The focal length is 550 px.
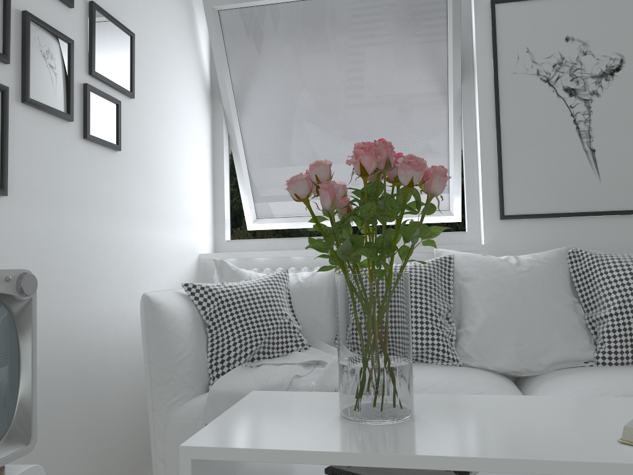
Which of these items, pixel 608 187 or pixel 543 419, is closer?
pixel 543 419

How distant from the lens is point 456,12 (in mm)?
2672

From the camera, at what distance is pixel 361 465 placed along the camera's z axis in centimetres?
95

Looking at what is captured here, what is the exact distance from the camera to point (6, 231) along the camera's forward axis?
5.01 feet

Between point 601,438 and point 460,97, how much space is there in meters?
2.17

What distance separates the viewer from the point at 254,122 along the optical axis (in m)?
3.12

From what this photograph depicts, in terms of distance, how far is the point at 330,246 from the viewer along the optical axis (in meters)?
1.13

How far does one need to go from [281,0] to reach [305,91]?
47 cm

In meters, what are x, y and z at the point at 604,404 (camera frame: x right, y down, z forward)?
(0.64, 0.37, 1.23)

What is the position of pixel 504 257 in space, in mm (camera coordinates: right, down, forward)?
(784, 84, 2292)

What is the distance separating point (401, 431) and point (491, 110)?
1.99 m

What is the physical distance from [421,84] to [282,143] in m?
0.84

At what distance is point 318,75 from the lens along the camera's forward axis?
2.94 metres

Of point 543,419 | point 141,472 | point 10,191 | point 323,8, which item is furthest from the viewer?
point 323,8

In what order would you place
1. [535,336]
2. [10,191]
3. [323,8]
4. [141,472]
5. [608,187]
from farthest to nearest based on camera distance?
1. [323,8]
2. [608,187]
3. [141,472]
4. [535,336]
5. [10,191]

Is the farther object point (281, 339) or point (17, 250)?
point (281, 339)

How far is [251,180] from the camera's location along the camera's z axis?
10.8 feet

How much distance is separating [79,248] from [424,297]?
128 centimetres

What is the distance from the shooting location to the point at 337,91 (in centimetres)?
297

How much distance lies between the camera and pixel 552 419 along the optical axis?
113 cm

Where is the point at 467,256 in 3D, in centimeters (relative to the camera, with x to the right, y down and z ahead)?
(63, 8, 230)

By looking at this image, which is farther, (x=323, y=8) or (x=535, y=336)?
(x=323, y=8)

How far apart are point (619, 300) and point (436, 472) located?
1.26 m
